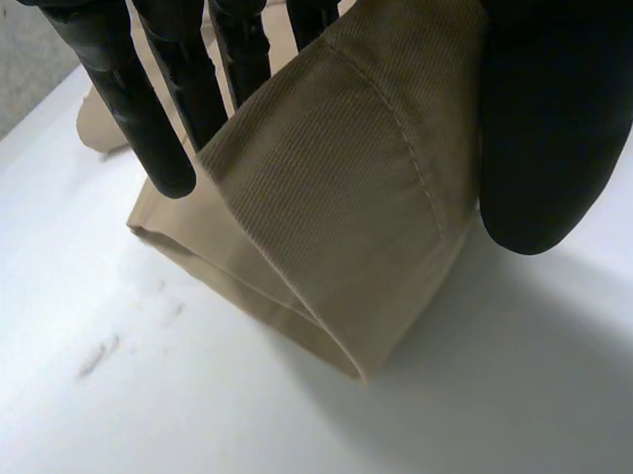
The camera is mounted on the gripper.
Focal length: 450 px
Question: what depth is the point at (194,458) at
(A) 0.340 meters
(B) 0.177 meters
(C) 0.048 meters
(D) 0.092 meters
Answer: (B)

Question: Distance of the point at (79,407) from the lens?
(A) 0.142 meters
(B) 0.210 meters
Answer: (B)

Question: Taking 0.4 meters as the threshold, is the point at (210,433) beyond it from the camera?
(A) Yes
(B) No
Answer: (B)

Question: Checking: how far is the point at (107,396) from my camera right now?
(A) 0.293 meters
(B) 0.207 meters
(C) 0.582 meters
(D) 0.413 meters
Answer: (B)

